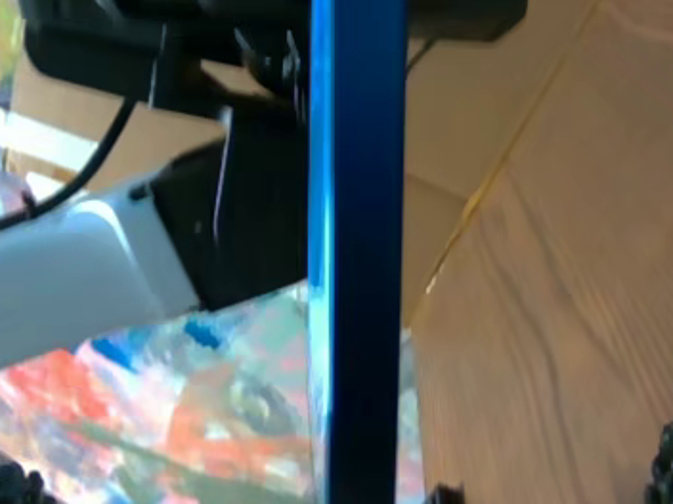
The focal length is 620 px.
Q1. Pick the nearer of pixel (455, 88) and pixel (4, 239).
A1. pixel (4, 239)

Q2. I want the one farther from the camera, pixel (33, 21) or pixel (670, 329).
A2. pixel (670, 329)

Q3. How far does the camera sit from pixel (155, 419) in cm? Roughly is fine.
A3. 104 cm

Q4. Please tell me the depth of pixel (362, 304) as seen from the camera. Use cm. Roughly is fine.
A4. 6 cm

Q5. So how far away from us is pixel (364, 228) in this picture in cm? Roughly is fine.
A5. 6 cm

